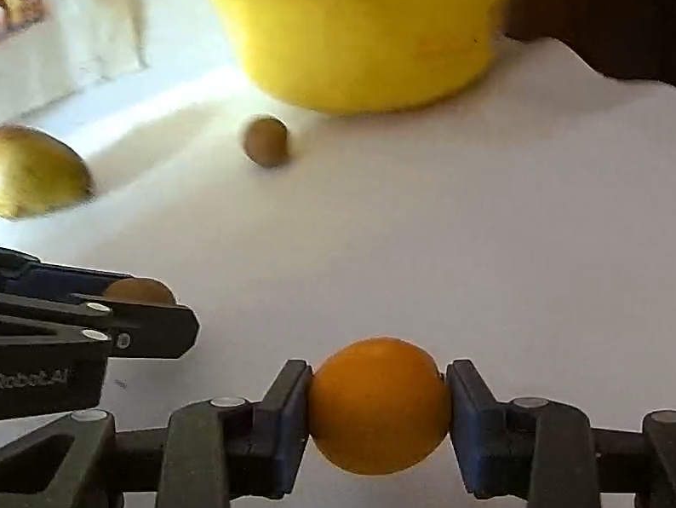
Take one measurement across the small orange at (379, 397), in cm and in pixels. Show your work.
True size ≈ 2.9 cm
Edges: (379, 338), (379, 474)
Apparent size = 474 - 338 = 136 px
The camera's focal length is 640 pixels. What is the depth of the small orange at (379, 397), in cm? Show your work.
Depth = focal length × true size / apparent size = 640 × 2.9 / 136 = 13.6 cm
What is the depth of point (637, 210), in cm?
27.3
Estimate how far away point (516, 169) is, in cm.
31.0
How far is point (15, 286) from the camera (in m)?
0.188
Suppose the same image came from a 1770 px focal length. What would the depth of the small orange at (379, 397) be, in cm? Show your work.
Depth = focal length × true size / apparent size = 1770 × 2.9 / 136 = 37.7 cm
